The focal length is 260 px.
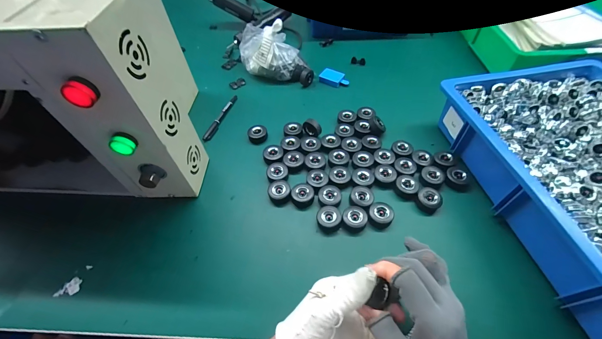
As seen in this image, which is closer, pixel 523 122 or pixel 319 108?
pixel 523 122

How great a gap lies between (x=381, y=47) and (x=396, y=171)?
17.27 inches

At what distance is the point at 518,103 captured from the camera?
42.4 cm

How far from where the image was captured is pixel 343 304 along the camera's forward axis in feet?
0.821

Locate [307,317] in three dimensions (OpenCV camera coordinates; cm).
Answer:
(0.6, 14.2, 25.4)

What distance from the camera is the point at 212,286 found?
1.211ft

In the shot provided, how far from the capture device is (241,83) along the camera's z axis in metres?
0.622

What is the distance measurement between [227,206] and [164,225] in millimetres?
99

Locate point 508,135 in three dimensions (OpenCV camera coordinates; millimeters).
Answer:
(327, -53, 415)

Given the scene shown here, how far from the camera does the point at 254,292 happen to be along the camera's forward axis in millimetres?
374

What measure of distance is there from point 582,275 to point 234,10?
87.1 centimetres

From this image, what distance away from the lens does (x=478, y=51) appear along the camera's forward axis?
63.2 cm

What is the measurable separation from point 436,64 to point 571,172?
14.44 inches

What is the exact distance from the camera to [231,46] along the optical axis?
2.303ft

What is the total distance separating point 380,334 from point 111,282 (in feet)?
1.176

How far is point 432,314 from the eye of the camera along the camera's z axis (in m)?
0.232

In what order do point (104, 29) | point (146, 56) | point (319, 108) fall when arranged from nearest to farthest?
point (104, 29), point (146, 56), point (319, 108)

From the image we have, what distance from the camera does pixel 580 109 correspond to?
415 millimetres

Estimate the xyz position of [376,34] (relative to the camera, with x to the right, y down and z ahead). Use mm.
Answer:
(211, -378, 738)

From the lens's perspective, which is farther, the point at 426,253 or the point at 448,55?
the point at 448,55

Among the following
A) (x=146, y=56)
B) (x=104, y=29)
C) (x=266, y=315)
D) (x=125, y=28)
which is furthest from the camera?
(x=266, y=315)

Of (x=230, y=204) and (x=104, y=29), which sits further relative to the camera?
(x=230, y=204)

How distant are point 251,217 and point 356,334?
8.78 inches
